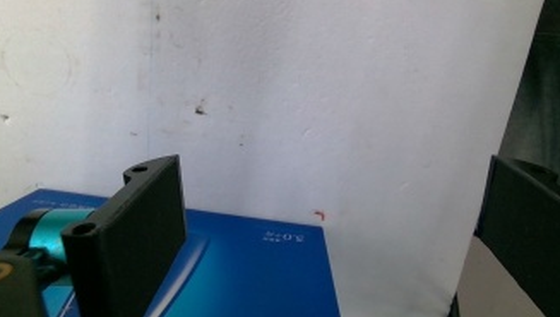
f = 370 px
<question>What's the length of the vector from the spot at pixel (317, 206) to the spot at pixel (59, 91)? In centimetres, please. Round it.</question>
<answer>23 centimetres.</answer>
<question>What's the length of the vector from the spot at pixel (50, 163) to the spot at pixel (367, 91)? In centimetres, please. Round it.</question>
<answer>27 centimetres.</answer>
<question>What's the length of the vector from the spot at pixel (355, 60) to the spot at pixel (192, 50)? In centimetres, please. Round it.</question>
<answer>13 centimetres.</answer>
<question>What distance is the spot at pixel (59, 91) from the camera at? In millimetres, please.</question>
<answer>302 millimetres.</answer>
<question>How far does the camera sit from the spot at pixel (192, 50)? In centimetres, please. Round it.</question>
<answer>29 centimetres.</answer>
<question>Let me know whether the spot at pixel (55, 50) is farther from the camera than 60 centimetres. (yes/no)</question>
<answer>No.</answer>
